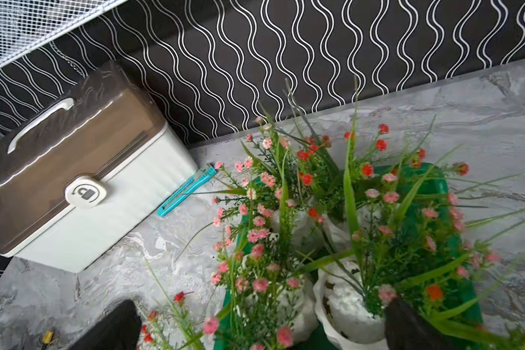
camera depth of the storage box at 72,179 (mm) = 406
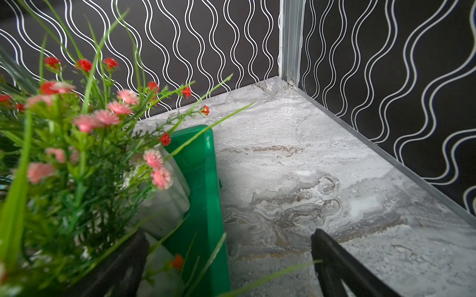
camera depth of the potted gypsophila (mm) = 86
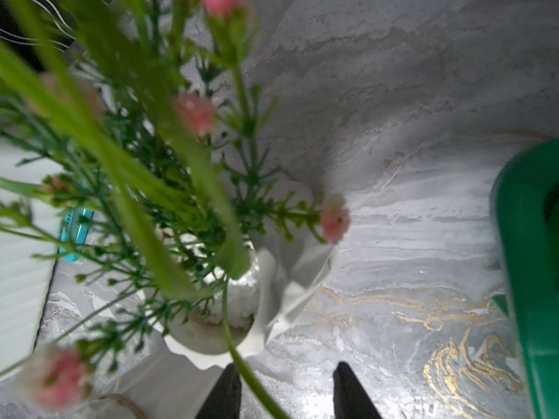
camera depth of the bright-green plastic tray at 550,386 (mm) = 88
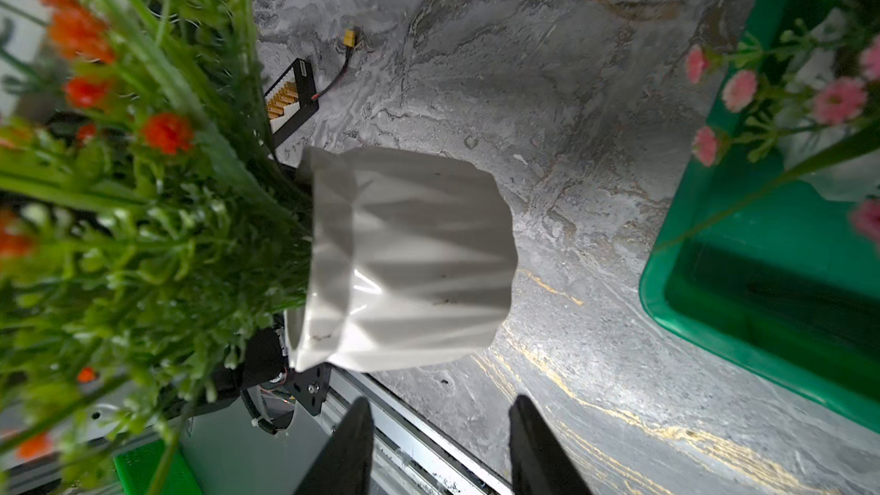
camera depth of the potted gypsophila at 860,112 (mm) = 86
